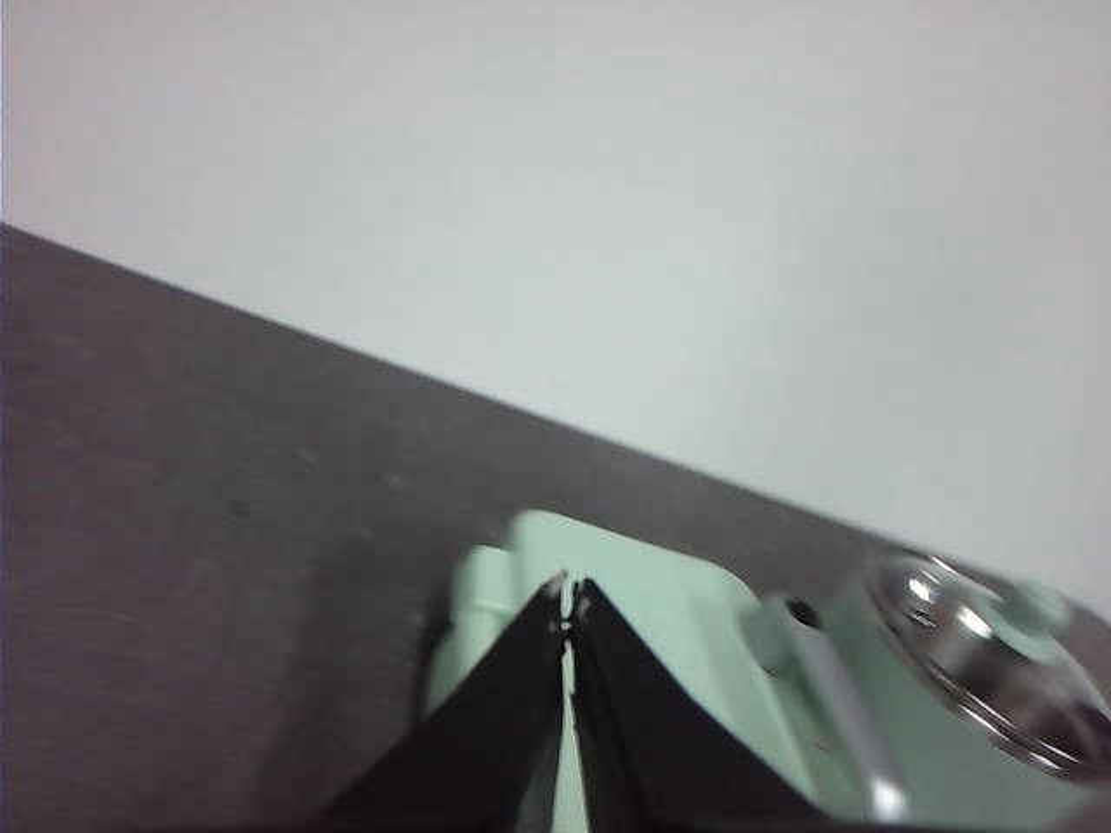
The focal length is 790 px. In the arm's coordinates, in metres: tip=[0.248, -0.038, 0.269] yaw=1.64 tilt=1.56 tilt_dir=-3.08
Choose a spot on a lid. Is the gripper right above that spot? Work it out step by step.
Lid: pixel (990, 653)
Going straight down, the gripper lands: below the picture
Offset right in the picture: about 0.289 m
Offset up in the picture: about 0.250 m
Picture right, in the arm's axes = (cos(yaw), sin(yaw)) = (cos(1.64), sin(1.64)) = (-0.069, 0.998)
Picture up, in the arm's axes = (-sin(yaw), cos(yaw)) = (-0.998, -0.069)
Move = offset right * picture right + offset up * picture up = 0.289 * (-0.069, 0.998) + 0.250 * (-0.998, -0.069) = (-0.269, 0.271) m
Target = tip + move = (0.248, -0.038) + (-0.269, 0.271) = (-0.021, 0.233) m
Length of the move = sqrt((-0.269)^2 + 0.271^2) = 0.382 m
Lined up (within 0.02 m)? 0.382 >= 0.02, so no
